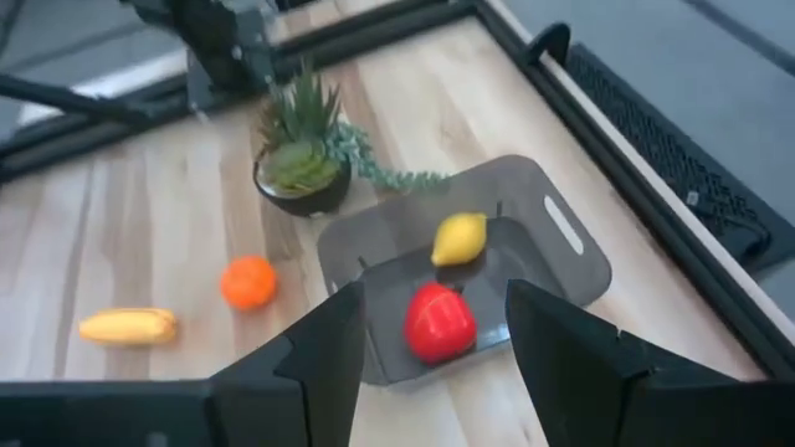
- Aligning with the red fruit at 440,328. Lateral correction? Vertical correction?
A: right by 2.0cm; up by 12.4cm
B: left by 2.0cm; down by 12.4cm
C: left by 2.0cm; up by 12.4cm
D: right by 2.0cm; down by 12.4cm
- D
- How much space is there between your fingertips and the lemon at 460,242?
A: 50.7cm
B: 24.9cm
- B
- In gripper-forward terms, how far away is the red fruit at 440,328 from the tips?
A: 11.1cm
B: 16.2cm
C: 23.8cm
- B
